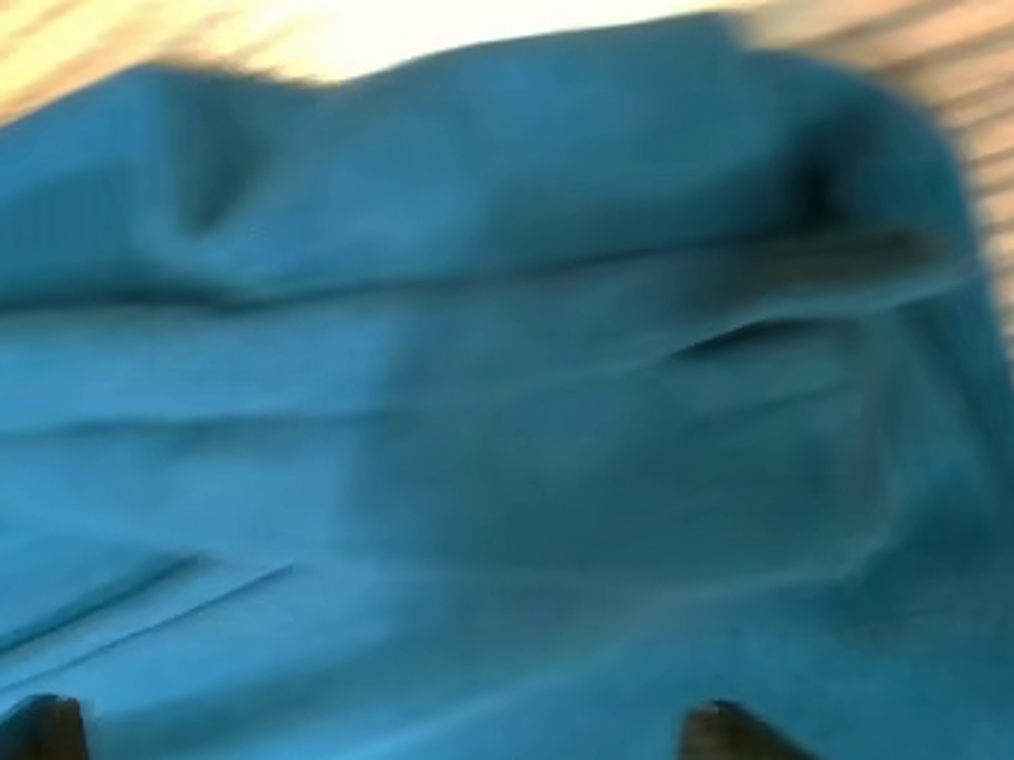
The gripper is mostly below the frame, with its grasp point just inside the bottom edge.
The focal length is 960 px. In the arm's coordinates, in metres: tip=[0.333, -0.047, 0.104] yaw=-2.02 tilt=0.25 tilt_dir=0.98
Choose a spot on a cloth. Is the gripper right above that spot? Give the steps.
Cloth: pixel (397, 421)
Spot straight below the gripper: (504, 401)
Offset right in the image ~ -0.021 m
Offset up in the image ~ -0.006 m
Image right, in the arm's axes = (cos(yaw), sin(yaw)) = (cos(-2.02), sin(-2.02)) = (-0.434, -0.901)
Image up, in the arm's axes = (-sin(yaw), cos(yaw)) = (0.901, -0.434)
Move = offset right * image right + offset up * image up = -0.021 * (-0.434, -0.901) + (-0.006) * (0.901, -0.434) = (0.004, 0.022) m
New position = tip + move = (0.333, -0.047) + (0.004, 0.022) = (0.337, -0.025) m
Distance to move = sqrt(0.004**2 + 0.022**2) = 0.022 m
Lined up (within 0.02 m)? 0.022 >= 0.02, so no
